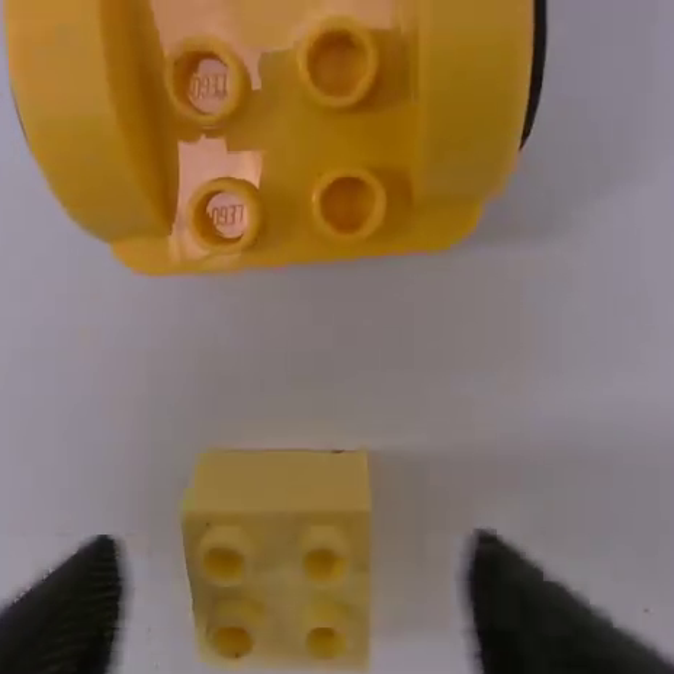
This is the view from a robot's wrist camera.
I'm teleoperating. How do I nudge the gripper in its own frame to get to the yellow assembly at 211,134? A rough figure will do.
Left: 0.01 m, up: 0.07 m, forward: 0.00 m
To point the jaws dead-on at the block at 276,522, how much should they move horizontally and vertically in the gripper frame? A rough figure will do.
Left: 0.00 m, up: 0.01 m
